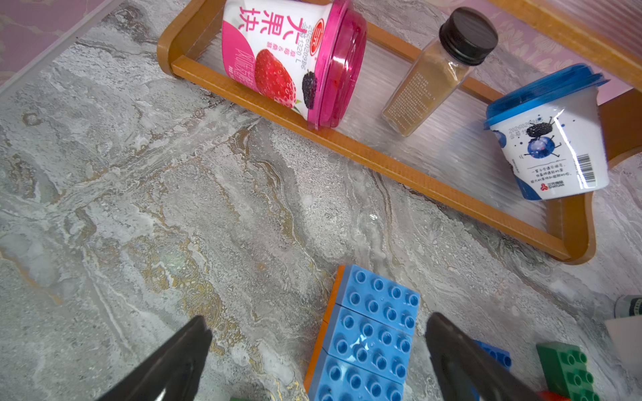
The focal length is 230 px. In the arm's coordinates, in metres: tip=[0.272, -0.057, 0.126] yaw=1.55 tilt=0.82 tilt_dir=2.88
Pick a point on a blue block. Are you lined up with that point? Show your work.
Blue block: pixel (368, 294)
Where the gripper would land if lowered straight down: (286, 299)
Error right in the image ≈ 0.060 m
Error up in the image ≈ 0.004 m
Image right, in the arm's axes = (cos(yaw), sin(yaw)) = (cos(1.55), sin(1.55)) = (0.021, 1.000)
Image up, in the arm's axes = (-sin(yaw), cos(yaw)) = (-1.000, 0.021)
Move = error right × image right + error up × image up = 0.060 × (0.021, 1.000) + 0.004 × (-1.000, 0.021) = (-0.003, 0.060) m
New position = tip + move = (0.272, -0.057) + (-0.003, 0.060) = (0.269, 0.003) m
Distance to move = √((-0.003)² + 0.060²) = 0.060 m
Lined up (within 0.02 m)? 0.060 ≥ 0.02, so no
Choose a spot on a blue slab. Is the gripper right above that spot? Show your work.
Blue slab: pixel (342, 382)
Where the gripper would land if lowered straight down: (286, 299)
Error right in the image ≈ 0.036 m
Error up in the image ≈ -0.048 m
Image right, in the arm's axes = (cos(yaw), sin(yaw)) = (cos(1.55), sin(1.55)) = (0.021, 1.000)
Image up, in the arm's axes = (-sin(yaw), cos(yaw)) = (-1.000, 0.021)
Move = error right × image right + error up × image up = 0.036 × (0.021, 1.000) + (-0.048) × (-1.000, 0.021) = (0.049, 0.035) m
New position = tip + move = (0.272, -0.057) + (0.049, 0.035) = (0.321, -0.022) m
Distance to move = √(0.049² + 0.035²) = 0.060 m
Lined up (within 0.02 m)? 0.060 ≥ 0.02, so no
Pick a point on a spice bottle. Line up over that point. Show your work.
Spice bottle: pixel (466, 40)
Where the gripper would land if lowered straight down: (286, 299)
Error right in the image ≈ 0.111 m
Error up in the image ≈ 0.172 m
Image right, in the arm's axes = (cos(yaw), sin(yaw)) = (cos(1.55), sin(1.55)) = (0.021, 1.000)
Image up, in the arm's axes = (-sin(yaw), cos(yaw)) = (-1.000, 0.021)
Move = error right × image right + error up × image up = 0.111 × (0.021, 1.000) + 0.172 × (-1.000, 0.021) = (-0.170, 0.115) m
New position = tip + move = (0.272, -0.057) + (-0.170, 0.115) = (0.102, 0.058) m
Distance to move = √((-0.170)² + 0.115²) = 0.205 m
Lined up before the move (within 0.02 m)? 0.205 ≥ 0.02, so no
